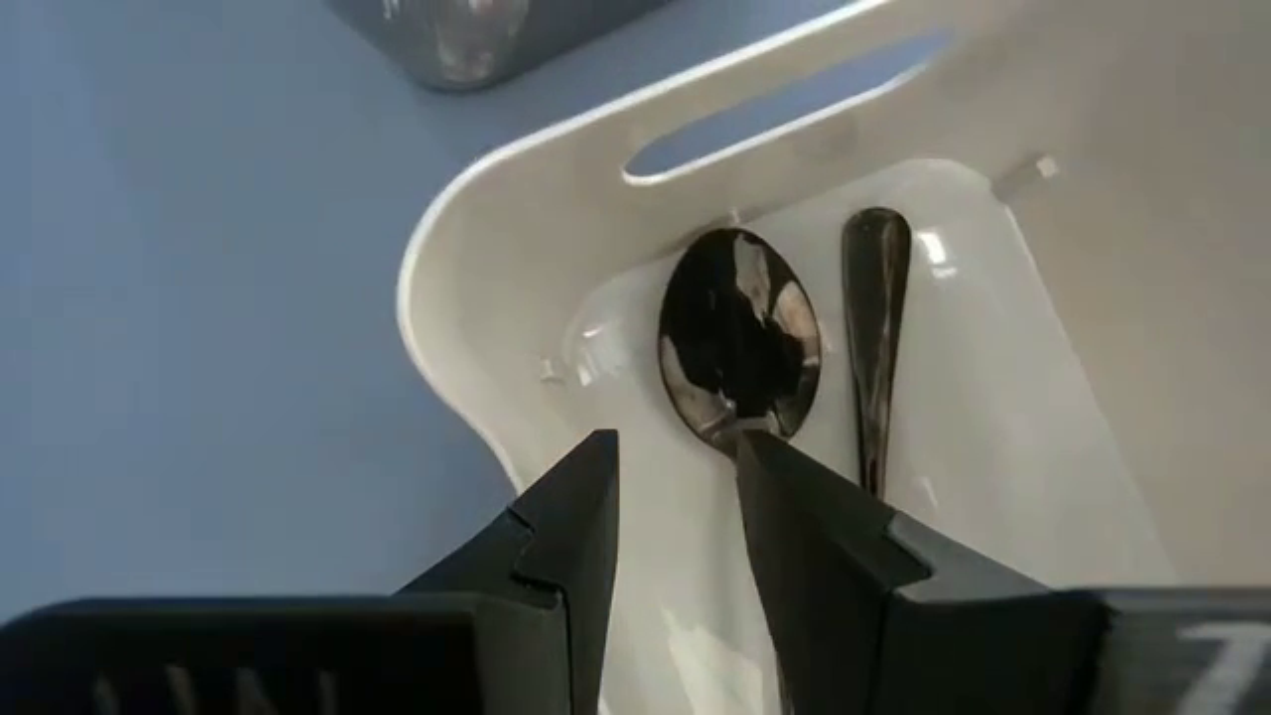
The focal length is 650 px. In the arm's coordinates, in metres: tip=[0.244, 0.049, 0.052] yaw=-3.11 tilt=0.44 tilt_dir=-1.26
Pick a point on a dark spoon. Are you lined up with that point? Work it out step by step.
Dark spoon: at (739, 358)
Where the gripper would land: (703, 448)
Gap right in the image ≈ 0.009 m
Gap up in the image ≈ 0.022 m
Image right, in the arm's axes = (cos(yaw), sin(yaw)) = (cos(-3.11), sin(-3.11)) = (-1.000, -0.032)
Image up, in the arm's axes = (-sin(yaw), cos(yaw)) = (0.032, -1.000)
Move = gap right · image right + gap up · image up = 0.009 · (-1.000, -0.032) + 0.022 · (0.032, -1.000) = (-0.008, -0.022) m
Target = tip + move = (0.244, 0.049) + (-0.008, -0.022) = (0.236, 0.027) m
Distance to move = √((-0.008)² + (-0.022)²) = 0.023 m
Lined up (within 0.02 m)? 0.023 ≥ 0.02, so no
